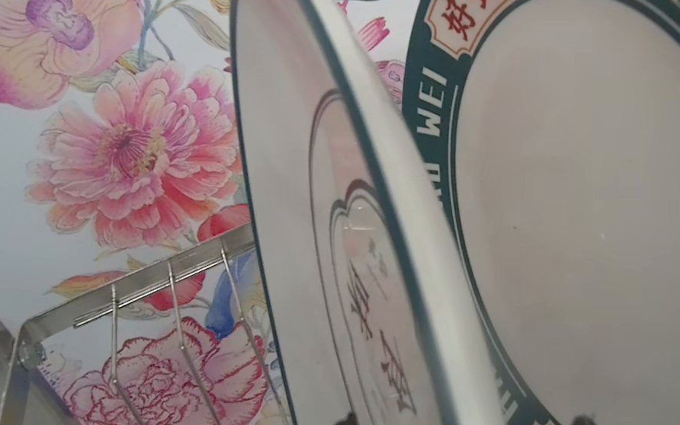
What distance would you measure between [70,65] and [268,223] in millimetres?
174

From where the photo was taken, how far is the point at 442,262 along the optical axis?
0.214 ft

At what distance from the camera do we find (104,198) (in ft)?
1.209

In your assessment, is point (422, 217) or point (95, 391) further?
point (95, 391)

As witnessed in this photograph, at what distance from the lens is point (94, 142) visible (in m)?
0.351

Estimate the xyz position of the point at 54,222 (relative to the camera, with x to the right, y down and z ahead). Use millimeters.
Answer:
(-165, 2, 367)

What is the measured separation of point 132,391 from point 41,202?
0.500ft

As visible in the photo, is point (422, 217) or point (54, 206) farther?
point (54, 206)

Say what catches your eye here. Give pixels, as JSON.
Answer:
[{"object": "teal-lettered plate", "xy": [611, 228]}, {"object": "white plate", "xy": [373, 267]}]

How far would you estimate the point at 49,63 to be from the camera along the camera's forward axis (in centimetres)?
32.6

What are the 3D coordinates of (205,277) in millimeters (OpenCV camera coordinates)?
(-90, 41, 416)

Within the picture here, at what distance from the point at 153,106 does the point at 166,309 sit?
0.143m

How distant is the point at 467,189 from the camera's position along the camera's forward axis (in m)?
0.224

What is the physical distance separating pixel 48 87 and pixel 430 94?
0.226 metres

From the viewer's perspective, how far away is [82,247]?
0.380 m

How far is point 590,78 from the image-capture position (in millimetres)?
139

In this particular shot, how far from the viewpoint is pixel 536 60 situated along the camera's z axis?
0.158m

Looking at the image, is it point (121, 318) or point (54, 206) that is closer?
point (54, 206)
